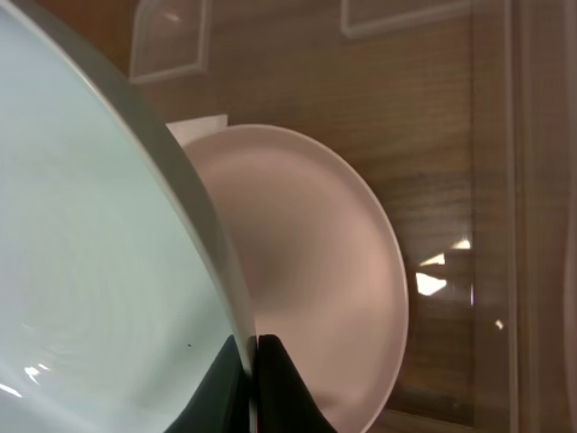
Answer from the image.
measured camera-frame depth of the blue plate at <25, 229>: 13.0 cm
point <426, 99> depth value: 21.3 cm
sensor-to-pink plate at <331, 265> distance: 20.3 cm
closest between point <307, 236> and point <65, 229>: point <65, 229>
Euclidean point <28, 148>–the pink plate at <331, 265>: 14.3 cm
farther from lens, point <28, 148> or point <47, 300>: point <47, 300>
